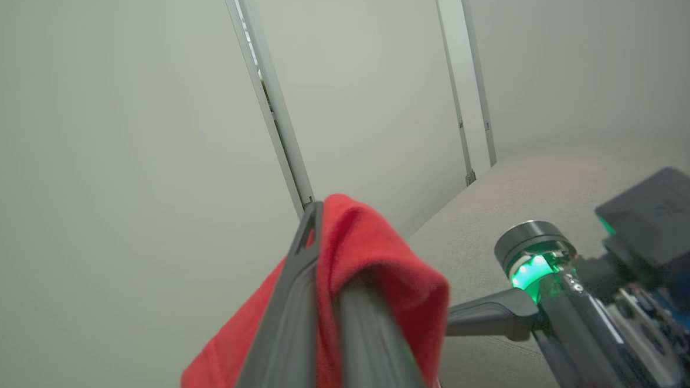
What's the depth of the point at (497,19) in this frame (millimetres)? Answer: about 1134 millimetres
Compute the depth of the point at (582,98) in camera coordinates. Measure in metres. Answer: about 1.043 metres
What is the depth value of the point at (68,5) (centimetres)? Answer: about 44.5 centimetres
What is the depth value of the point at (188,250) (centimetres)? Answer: about 59.6 centimetres
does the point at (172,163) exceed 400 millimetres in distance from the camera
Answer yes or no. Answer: yes
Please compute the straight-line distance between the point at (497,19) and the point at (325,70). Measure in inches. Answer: about 31.1 inches
